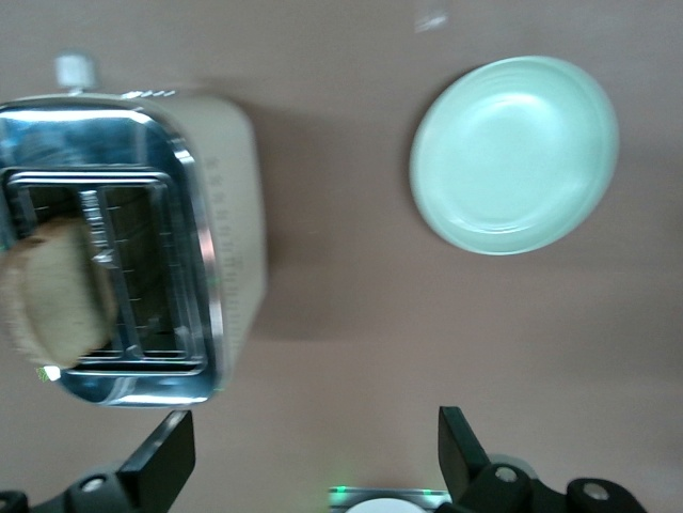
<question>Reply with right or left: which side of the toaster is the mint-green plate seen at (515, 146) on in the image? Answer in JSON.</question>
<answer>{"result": "right"}</answer>
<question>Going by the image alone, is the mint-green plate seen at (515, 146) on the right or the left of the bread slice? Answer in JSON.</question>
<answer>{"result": "right"}</answer>
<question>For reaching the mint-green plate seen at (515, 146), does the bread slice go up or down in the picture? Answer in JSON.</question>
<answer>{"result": "up"}</answer>
